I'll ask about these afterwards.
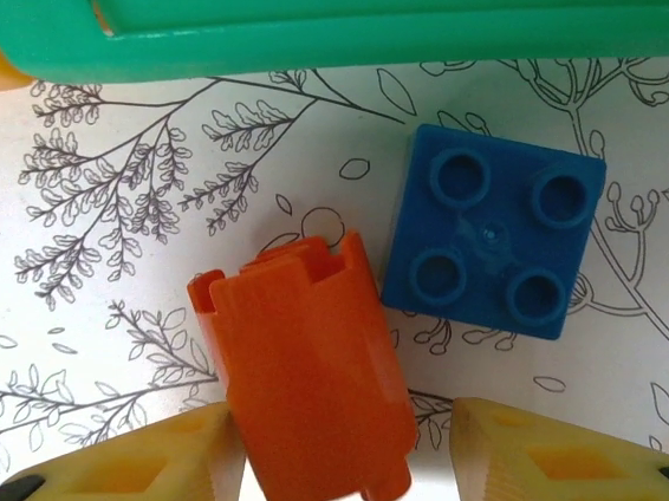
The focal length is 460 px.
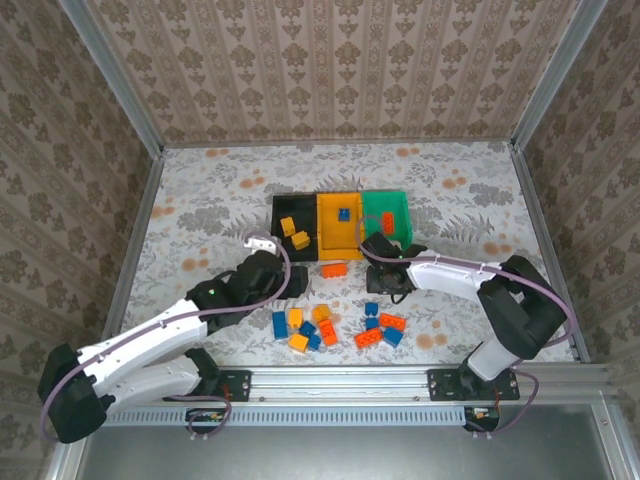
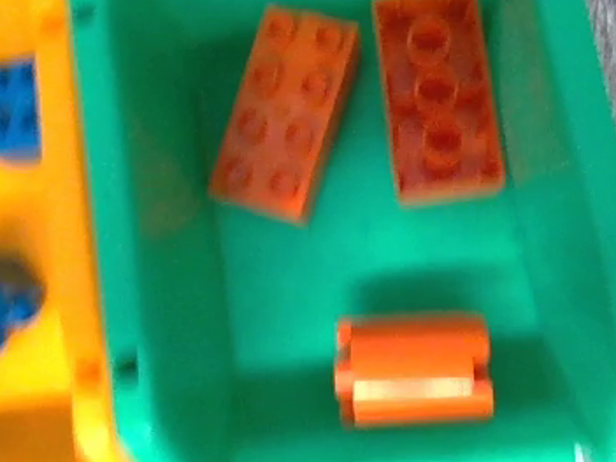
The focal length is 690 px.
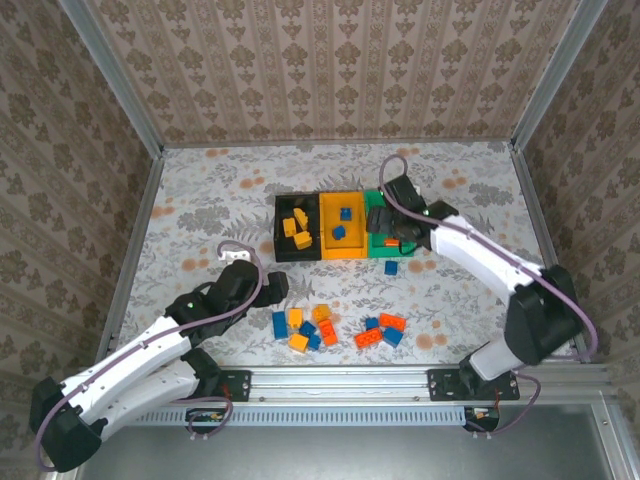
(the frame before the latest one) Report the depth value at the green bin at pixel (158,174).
18.6 centimeters

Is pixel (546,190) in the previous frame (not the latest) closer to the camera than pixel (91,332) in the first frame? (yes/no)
No

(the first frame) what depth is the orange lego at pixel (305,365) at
7.2 centimeters

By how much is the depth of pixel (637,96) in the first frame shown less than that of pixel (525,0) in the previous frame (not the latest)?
7.6 centimeters

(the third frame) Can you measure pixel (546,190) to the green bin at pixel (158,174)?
10.2 centimeters

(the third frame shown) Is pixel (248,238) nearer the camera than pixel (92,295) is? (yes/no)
No

